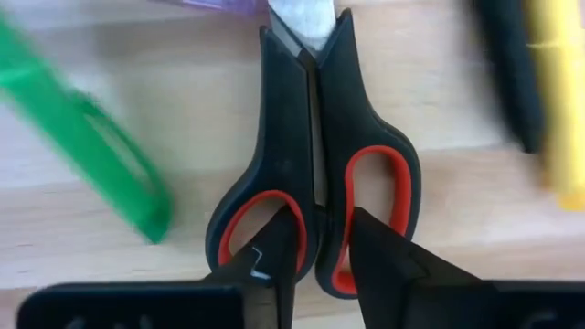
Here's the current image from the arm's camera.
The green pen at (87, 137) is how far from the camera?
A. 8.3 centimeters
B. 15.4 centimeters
A.
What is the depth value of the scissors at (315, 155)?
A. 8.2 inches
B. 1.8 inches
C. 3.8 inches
C.
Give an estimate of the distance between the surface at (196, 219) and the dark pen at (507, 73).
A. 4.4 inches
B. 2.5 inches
A.
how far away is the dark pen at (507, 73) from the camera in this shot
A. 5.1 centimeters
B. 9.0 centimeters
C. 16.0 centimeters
B.
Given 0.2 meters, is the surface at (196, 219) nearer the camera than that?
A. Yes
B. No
A.
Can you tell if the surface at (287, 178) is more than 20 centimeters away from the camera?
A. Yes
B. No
B.
